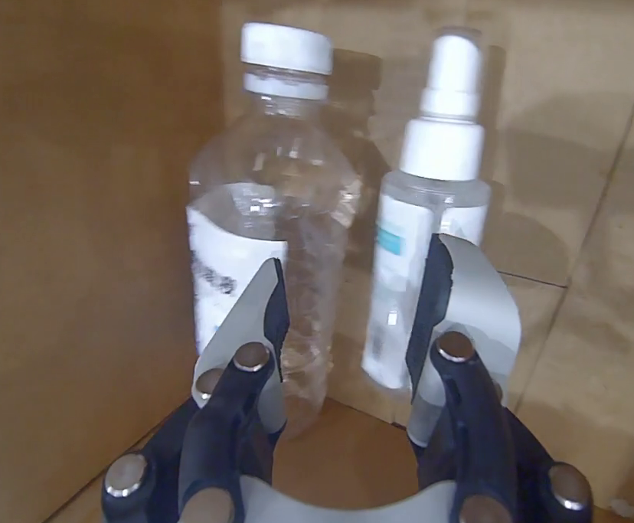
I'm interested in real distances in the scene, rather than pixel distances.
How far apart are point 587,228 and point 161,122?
17.9 cm

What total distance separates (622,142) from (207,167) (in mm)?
144

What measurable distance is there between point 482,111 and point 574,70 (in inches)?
1.26

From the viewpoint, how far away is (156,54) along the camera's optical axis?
0.506 feet

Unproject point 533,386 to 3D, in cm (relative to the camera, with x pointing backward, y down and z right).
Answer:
(-15.7, 5.8, 9.8)

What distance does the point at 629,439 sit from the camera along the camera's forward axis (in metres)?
0.141

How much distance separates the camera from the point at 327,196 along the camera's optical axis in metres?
0.133

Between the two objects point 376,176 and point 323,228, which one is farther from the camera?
point 376,176

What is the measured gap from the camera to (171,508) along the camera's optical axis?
0.220 feet

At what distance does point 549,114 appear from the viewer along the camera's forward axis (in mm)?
120

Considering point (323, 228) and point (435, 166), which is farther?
point (323, 228)

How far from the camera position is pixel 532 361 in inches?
6.04

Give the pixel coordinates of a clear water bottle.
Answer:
(262, 184)

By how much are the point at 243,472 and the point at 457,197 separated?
0.096 m

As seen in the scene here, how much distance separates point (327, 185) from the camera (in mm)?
132

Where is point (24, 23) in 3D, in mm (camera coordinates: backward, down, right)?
(-114, -72, -89)

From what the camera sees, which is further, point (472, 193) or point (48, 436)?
point (48, 436)

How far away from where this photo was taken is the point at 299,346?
162 mm

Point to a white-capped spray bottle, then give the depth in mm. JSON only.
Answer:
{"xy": [426, 200], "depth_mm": 118}
